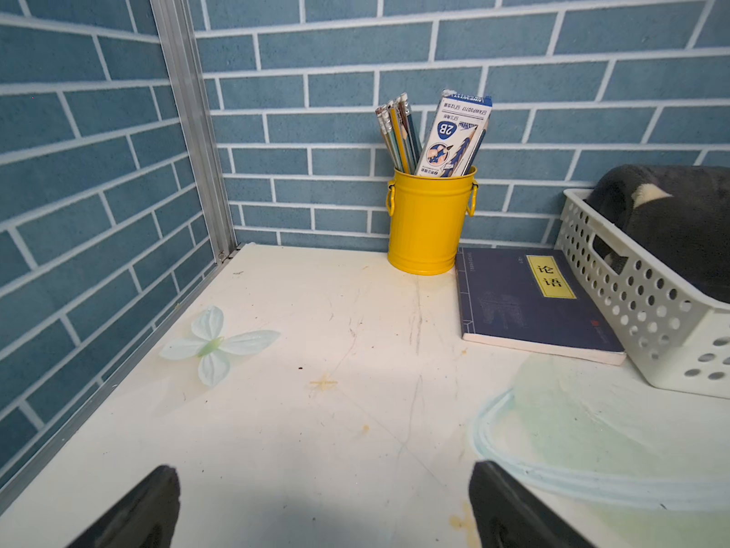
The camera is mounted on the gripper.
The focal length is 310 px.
<question>How far apart are the jaw tips and the cloth at pixel (671, 221)?</question>
<answer>16.4 in.</answer>
<question>I need the approach-axis distance from the fingertips to the dark blue book at pixel (528, 309).</question>
<answer>8.5 in.</answer>
<question>In this picture, the dark blue book at pixel (528, 309) is left of the gripper or right?</question>
<answer>Right.</answer>
